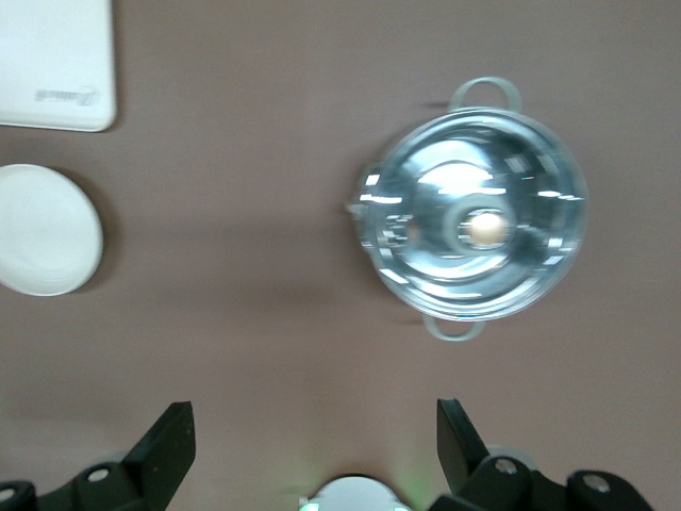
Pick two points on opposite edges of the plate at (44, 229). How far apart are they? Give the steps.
Real size ~ 19.2 cm
Edges: (51, 169), (51, 295)
Size in the image = 295 - 169 = 126 px
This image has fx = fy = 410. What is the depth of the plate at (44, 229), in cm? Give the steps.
Distance = focal length * real size / size in the image = 410 * 19.2 / 126 = 62.5 cm
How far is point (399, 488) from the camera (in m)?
0.697
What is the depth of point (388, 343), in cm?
63.7
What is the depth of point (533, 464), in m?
0.671
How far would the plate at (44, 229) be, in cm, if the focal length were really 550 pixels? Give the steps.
Distance = focal length * real size / size in the image = 550 * 19.2 / 126 = 83.8 cm
